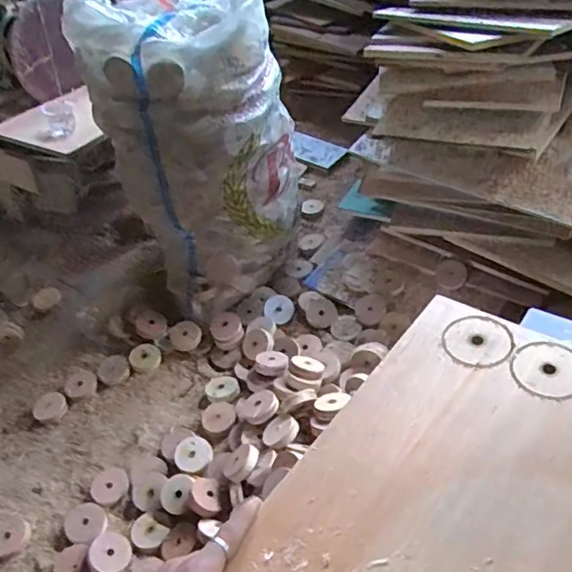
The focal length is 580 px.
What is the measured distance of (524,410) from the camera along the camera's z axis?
19.84 inches

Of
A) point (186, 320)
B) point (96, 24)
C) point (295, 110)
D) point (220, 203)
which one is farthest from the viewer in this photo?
point (295, 110)

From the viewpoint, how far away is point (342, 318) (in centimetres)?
123.1

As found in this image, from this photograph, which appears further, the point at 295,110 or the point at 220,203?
the point at 295,110

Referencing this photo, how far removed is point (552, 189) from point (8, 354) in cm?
120.2

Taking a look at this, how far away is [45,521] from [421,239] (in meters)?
0.968

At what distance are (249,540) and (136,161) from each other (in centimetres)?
84.0

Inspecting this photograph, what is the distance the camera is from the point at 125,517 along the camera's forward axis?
103.0 cm

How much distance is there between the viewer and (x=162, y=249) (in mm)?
1348

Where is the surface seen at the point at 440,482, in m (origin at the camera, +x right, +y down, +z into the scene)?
(0.124, 0.157, 0.462)

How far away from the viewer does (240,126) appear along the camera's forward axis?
106.0 centimetres

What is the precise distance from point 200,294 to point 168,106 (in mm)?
411

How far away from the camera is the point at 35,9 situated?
5.119 feet

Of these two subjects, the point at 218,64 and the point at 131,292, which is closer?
the point at 218,64

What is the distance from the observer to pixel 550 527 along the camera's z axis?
0.425 meters

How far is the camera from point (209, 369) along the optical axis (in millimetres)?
1271

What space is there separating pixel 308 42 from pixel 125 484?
1.612 metres

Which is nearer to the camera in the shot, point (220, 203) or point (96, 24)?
point (96, 24)

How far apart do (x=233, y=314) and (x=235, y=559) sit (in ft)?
2.742

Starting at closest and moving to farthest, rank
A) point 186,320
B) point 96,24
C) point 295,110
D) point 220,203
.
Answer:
point 96,24 → point 220,203 → point 186,320 → point 295,110

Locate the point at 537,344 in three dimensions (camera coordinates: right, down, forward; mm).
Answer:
(244, 56, 554)

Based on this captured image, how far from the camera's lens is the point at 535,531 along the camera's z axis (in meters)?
0.424

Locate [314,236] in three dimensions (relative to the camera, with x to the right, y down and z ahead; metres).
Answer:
(0.076, -0.130, 1.524)
